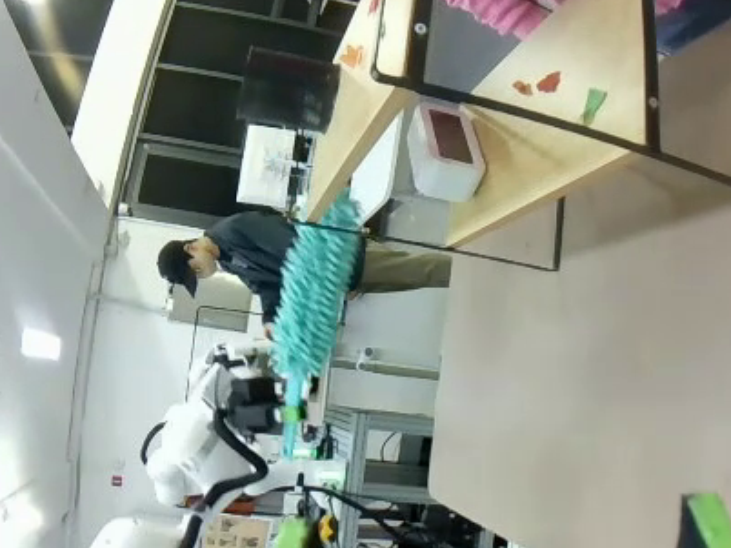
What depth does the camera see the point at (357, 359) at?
258.6 cm.
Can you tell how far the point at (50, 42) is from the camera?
545.1 cm.
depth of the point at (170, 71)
599.5 cm.
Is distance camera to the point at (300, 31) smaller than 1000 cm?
Yes.
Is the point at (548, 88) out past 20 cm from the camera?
Yes.
